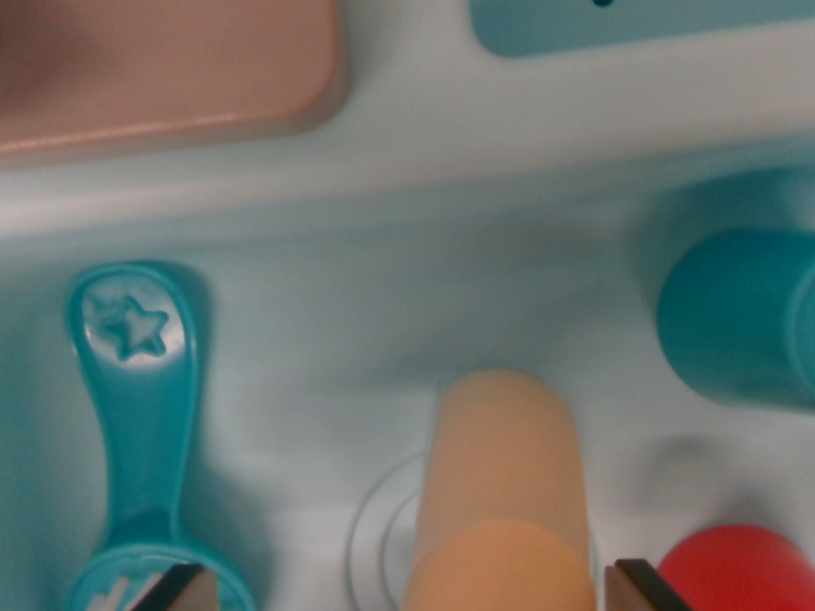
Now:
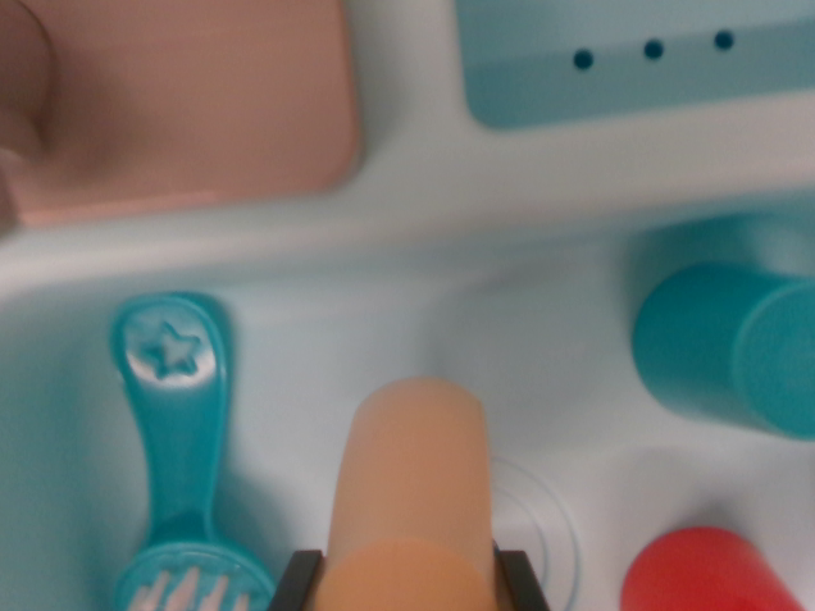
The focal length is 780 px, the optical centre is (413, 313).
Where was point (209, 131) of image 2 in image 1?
[158, 43]
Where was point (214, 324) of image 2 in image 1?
[183, 297]
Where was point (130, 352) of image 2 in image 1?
[88, 329]
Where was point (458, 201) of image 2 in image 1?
[463, 139]
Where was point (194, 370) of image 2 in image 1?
[161, 350]
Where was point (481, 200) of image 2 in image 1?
[491, 138]
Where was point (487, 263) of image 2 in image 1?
[493, 229]
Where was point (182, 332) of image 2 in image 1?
[148, 307]
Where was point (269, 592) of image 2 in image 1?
[244, 601]
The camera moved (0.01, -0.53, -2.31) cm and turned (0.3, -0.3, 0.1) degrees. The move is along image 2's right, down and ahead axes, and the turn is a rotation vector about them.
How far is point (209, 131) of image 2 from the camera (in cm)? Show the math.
Match in image 1: (158, 43)
Lens distortion: small
Corrected for the turn = (158, 43) rotated by (-0.3, 0.3, -0.1) degrees = (162, 48)
Shift in y = 48 - 131 = -83 px
Pixels from centre = 48 - 313 = -265 px
Depth = (focal length * move down - pixels from centre * move ahead) / shift = (780 * (-0.53) - (-265) * (-2.31)) / (-83) = (-413.4 - 612.15) / (-83) = -1025.55 / (-83) = 12.4 cm
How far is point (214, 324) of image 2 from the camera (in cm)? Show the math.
Match in image 1: (183, 297)
Lens distortion: small
Corrected for the turn = (183, 297) rotated by (-0.3, 0.3, -0.1) degrees = (187, 302)
Shift in x = 187 - 214 = -27 px
Pixels from centre = 187 - 413 = -226 px
Depth = (focal length * move right - pixels from centre * move ahead) / shift = (780 * 0.01 - (-226) * (-2.31)) / (-27) = (7.8 - 522.06) / (-27) = -514.26 / (-27) = 19.0 cm
